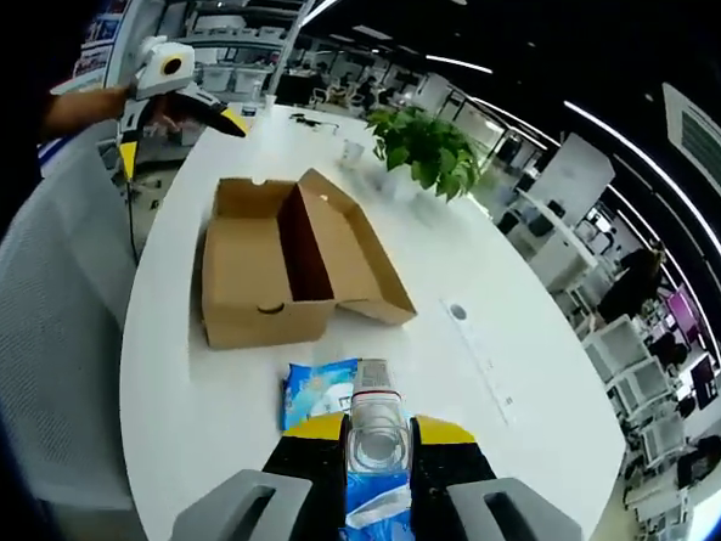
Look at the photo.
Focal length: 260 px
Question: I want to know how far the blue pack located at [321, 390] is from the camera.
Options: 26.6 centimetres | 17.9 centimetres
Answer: 26.6 centimetres

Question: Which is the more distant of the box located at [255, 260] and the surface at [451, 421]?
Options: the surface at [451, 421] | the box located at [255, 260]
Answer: the box located at [255, 260]

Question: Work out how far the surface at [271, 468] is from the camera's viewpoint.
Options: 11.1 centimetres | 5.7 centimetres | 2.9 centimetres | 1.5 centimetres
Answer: 5.7 centimetres

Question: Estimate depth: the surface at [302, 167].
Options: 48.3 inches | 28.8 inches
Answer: 28.8 inches

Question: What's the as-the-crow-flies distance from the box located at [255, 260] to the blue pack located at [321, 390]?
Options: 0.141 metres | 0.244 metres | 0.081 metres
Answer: 0.244 metres

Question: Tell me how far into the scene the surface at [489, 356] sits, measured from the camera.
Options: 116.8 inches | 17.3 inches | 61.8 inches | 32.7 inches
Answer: 17.3 inches

